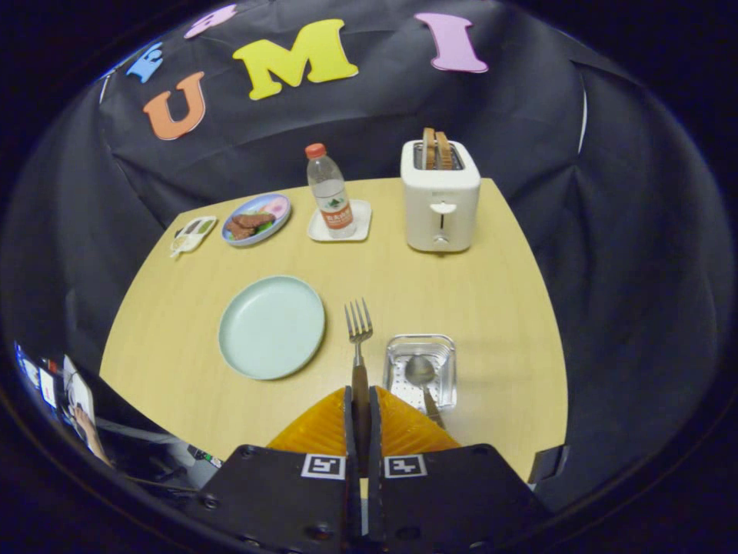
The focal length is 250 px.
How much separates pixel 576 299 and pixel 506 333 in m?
0.633

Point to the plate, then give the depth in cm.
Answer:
(271, 327), 39.9 cm

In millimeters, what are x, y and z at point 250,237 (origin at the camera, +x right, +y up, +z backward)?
(-295, 115, -561)

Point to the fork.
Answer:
[357,335]

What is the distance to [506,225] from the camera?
0.482 meters

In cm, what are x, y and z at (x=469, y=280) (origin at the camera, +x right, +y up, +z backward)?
(17.5, -0.6, -40.8)

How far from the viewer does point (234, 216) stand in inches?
23.83

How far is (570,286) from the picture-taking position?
0.688 m

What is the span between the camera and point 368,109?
0.557 metres

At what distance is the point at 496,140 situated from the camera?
57.3cm

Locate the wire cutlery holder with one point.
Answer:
(420, 368)

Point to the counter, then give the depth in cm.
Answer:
(496,308), 36.4 cm

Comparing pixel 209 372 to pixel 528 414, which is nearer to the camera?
pixel 528 414

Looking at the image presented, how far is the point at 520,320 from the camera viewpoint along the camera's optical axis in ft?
1.120

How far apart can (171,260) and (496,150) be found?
1106mm

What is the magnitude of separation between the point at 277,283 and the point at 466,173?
1.291 feet

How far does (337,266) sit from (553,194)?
81.4cm

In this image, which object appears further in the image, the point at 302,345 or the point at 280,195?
the point at 280,195

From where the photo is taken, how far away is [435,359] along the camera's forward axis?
0.303m

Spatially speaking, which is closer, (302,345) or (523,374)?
(523,374)

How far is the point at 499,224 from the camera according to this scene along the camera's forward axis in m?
0.487

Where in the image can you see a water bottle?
(330, 192)

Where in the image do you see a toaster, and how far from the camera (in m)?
[440, 199], 0.348 m
